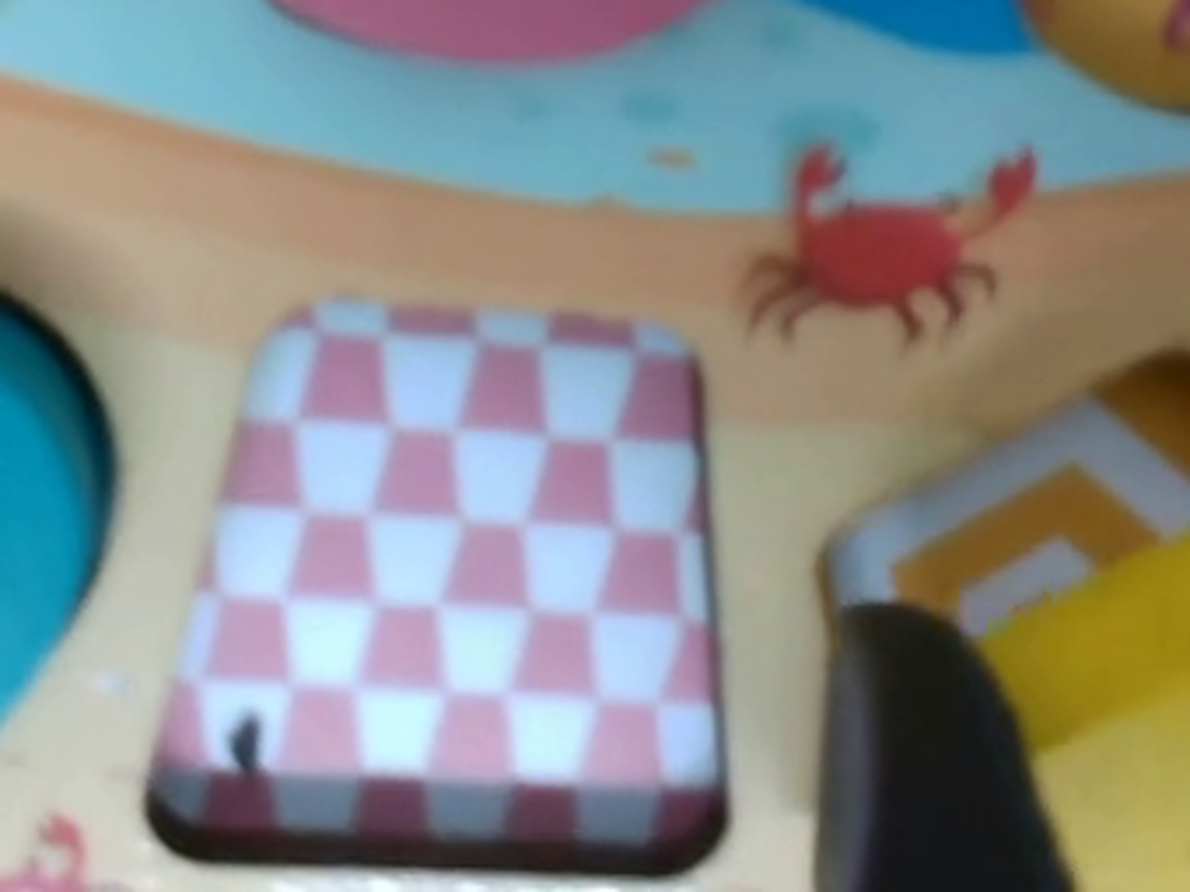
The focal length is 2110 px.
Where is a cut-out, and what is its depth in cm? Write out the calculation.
Position in the image: (449, 655)
Edges: (435, 866), (453, 313)
Size in the image = sqrt((453 - 435)**2 + (866 - 313)**2) = 553 px
Actual size ~ 3.5 cm
Distance from the camera = focal length * actual size / size in the image = 2110 * 3.5 / 553 = 13.4 cm
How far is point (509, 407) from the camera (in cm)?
12.4
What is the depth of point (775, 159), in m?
0.12
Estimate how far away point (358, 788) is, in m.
0.13
